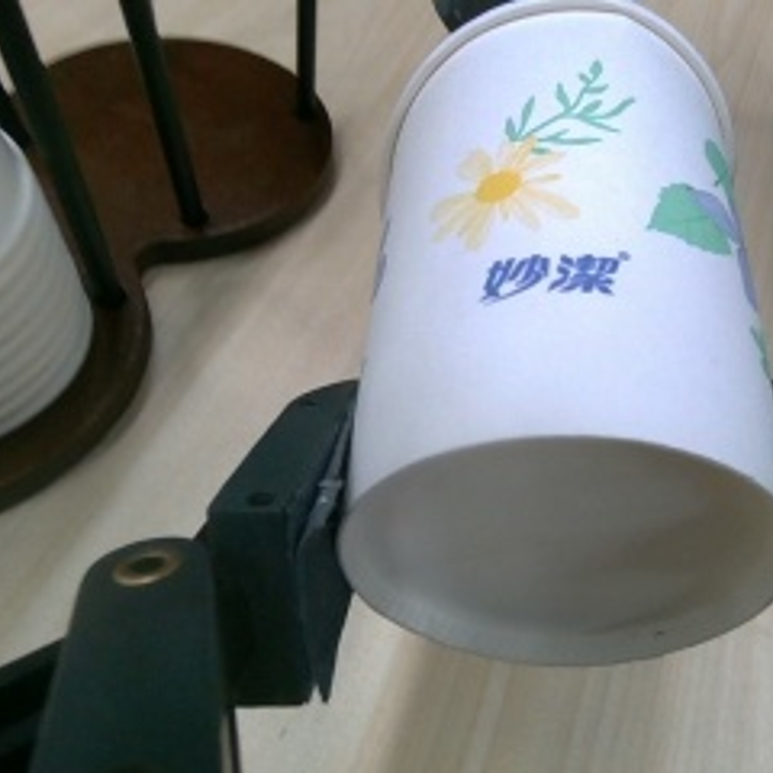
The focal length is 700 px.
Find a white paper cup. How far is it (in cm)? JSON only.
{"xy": [568, 536], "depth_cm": 7.1}
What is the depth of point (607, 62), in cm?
8.8
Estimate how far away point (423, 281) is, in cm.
7.6
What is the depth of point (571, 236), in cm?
7.0
